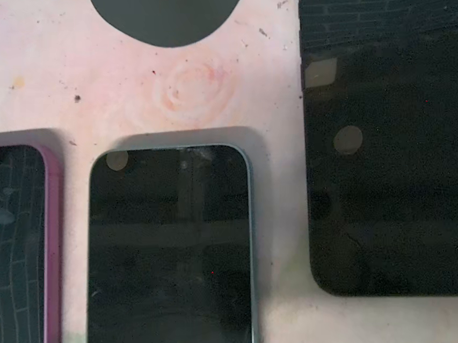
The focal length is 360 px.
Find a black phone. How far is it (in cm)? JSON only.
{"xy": [171, 297], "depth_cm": 14.9}
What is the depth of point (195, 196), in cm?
15.1
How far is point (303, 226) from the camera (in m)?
0.154
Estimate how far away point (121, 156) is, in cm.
15.7
